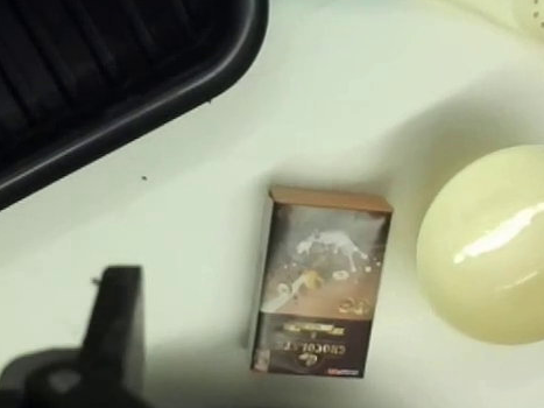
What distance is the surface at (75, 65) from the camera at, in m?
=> approx. 0.328 m
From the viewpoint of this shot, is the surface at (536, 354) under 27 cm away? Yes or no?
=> no
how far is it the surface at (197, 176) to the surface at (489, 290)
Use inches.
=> approx. 5.1 in
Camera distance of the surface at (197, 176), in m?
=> approx. 0.348 m
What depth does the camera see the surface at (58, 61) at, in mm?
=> approx. 329 mm
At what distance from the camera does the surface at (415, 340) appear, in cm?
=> approx. 38.3 cm
